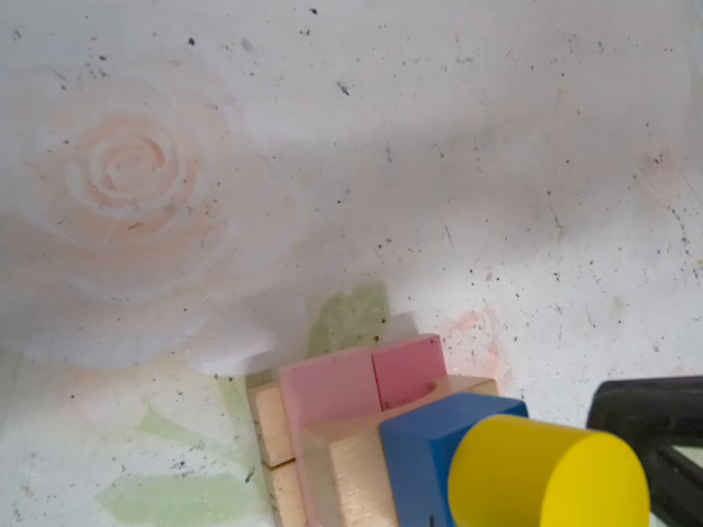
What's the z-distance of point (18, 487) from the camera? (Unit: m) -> 0.157 metres.
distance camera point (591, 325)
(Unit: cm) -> 25.1 centimetres.
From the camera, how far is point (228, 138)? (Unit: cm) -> 19.4 centimetres.
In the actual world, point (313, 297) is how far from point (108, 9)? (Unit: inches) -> 4.5 inches.
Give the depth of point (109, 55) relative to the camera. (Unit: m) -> 0.183 metres.
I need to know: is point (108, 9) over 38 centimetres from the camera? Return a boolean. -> False
